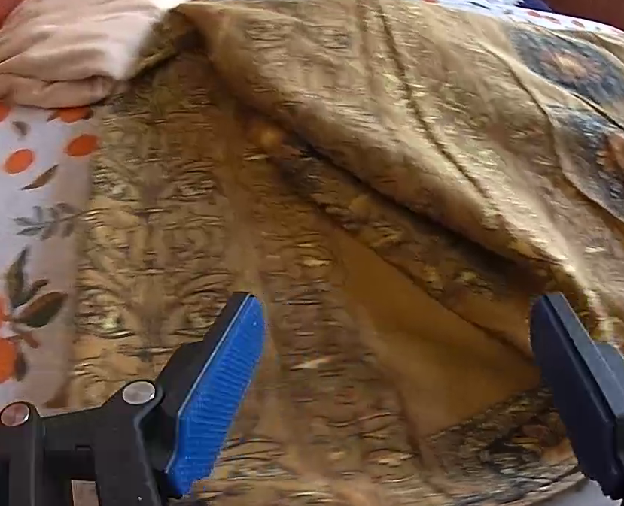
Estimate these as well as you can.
From the camera, the surface at (387, 228) is more distant than the surface at (122, 359) by 5 centimeters.
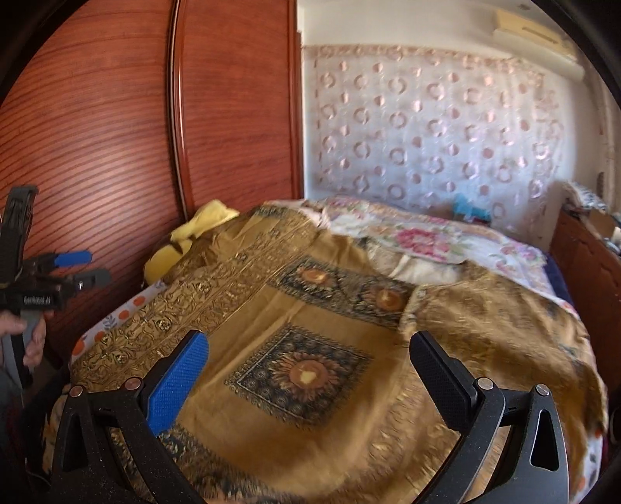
From the camera, the surface at (275, 173) is more distant than the surface at (153, 344) by 96 centimeters.
